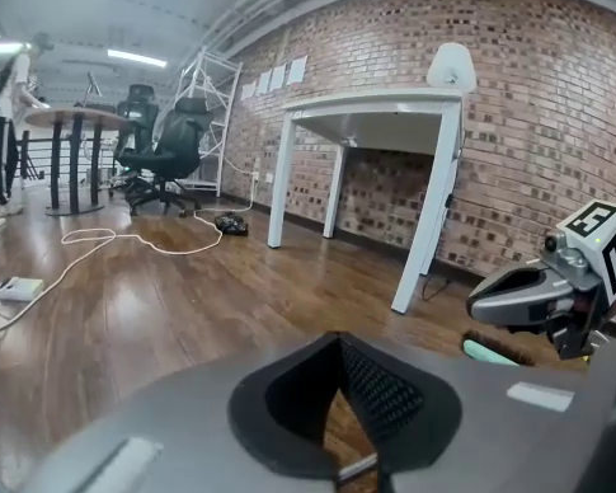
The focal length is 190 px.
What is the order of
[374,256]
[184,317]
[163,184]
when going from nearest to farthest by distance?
[184,317] → [374,256] → [163,184]

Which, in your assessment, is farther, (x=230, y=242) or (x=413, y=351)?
(x=230, y=242)

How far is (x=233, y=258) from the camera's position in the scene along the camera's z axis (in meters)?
0.86

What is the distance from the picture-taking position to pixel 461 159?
31.52 inches

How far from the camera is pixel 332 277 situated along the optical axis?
0.82m

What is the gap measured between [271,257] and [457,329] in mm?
849

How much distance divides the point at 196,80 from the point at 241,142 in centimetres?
122.5

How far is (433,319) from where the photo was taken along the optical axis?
0.57 metres

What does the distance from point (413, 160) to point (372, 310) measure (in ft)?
3.05

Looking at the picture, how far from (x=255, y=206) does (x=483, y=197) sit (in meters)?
2.01

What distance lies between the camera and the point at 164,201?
145.3 centimetres

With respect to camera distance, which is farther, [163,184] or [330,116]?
[163,184]

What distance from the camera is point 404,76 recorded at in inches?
35.18

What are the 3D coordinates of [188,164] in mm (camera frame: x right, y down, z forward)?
(-1012, -664, 1419)

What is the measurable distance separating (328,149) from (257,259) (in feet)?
3.37

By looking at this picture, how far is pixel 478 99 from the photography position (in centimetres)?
65.0

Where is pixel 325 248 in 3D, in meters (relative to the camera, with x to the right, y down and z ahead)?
(0.110, 0.012, 1.186)

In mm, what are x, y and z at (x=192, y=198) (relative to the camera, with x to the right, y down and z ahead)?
(-1101, -435, 1677)

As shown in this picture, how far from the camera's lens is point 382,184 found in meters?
1.14

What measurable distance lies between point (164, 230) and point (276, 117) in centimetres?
147.5

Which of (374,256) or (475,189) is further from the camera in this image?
(374,256)

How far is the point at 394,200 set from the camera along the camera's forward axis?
110.8 cm

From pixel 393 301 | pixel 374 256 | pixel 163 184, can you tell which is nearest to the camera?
pixel 393 301
